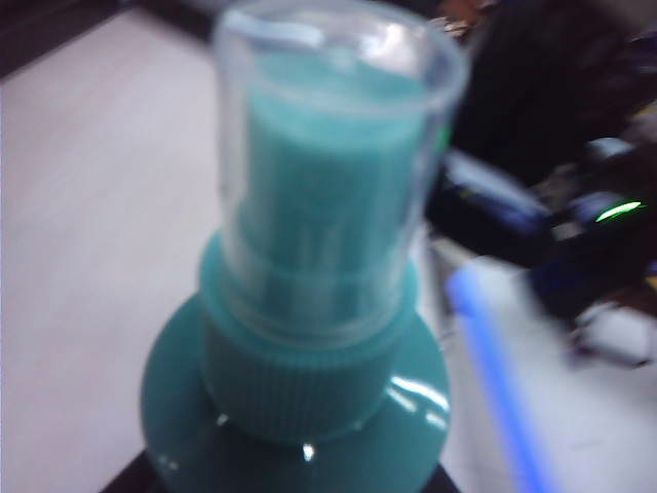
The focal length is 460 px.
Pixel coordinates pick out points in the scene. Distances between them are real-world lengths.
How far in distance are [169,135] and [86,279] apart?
0.492ft

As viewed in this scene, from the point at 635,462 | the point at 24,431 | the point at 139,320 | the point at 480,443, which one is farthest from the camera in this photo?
the point at 635,462

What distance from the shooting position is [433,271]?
15.17 inches

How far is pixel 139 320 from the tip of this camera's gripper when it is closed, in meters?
0.150

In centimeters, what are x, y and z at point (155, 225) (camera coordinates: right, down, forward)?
(-10.4, -1.3, 26.6)

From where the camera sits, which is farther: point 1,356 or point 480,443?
point 480,443

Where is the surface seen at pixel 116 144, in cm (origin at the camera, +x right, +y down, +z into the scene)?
(-14.1, -6.6, 29.9)

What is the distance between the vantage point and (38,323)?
0.639ft

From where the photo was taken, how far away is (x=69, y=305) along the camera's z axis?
0.679 feet

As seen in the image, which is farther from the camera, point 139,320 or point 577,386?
point 577,386

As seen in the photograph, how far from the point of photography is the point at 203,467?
6.4 cm

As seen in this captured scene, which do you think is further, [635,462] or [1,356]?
[635,462]

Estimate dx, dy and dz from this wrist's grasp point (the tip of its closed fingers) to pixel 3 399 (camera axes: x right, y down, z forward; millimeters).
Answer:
(-112, 17, 74)

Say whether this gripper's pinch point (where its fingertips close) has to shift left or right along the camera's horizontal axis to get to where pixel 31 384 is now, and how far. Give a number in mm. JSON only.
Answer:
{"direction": "left", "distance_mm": 107}

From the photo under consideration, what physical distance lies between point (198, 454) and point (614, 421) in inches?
15.57

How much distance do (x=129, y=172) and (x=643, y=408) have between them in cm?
44.8

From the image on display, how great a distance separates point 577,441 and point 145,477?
0.329m

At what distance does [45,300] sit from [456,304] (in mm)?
277

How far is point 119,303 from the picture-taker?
220 millimetres

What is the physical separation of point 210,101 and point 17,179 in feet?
0.636

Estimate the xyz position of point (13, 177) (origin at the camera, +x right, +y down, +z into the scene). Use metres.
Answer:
(-0.166, -0.036, 0.240)

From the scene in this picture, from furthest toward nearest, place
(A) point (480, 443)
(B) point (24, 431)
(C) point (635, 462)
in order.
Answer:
1. (C) point (635, 462)
2. (A) point (480, 443)
3. (B) point (24, 431)

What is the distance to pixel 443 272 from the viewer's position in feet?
1.294

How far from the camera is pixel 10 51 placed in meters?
0.286

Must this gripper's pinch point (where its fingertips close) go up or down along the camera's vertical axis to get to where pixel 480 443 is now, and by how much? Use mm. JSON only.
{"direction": "down", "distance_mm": 77}

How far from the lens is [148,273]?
24.0 centimetres

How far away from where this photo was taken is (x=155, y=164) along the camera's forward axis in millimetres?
304
